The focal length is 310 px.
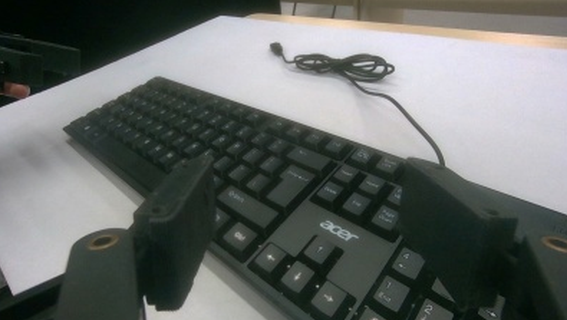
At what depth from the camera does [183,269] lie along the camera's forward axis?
2.85 inches

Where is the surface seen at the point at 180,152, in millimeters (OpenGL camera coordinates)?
(-87, 6, -260)

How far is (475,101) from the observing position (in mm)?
293

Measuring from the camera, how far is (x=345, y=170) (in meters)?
0.211

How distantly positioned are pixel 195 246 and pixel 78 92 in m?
0.469

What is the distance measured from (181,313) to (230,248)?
0.144 feet

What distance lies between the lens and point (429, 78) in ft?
1.102

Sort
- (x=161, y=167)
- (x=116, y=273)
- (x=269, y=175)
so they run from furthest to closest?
(x=161, y=167) → (x=269, y=175) → (x=116, y=273)

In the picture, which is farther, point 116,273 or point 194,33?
point 194,33

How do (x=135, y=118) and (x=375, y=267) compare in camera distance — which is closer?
(x=375, y=267)

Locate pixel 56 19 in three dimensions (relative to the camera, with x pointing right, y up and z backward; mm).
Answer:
(-363, 225, -486)

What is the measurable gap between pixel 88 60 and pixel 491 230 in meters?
0.643

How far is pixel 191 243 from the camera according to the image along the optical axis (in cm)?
7.8

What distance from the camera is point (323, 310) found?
14.5cm

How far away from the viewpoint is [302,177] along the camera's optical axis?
0.212m

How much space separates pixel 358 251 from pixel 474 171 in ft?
0.394

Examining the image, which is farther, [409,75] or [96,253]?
[409,75]

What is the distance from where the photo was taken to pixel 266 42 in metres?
0.494

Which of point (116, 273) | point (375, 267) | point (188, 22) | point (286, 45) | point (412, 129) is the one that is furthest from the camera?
point (188, 22)

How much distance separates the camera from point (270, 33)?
1.720 ft

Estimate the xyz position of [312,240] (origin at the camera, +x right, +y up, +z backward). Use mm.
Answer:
(16, -45, -177)

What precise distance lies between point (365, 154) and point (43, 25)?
0.547 meters

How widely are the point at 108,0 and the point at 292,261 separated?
579mm
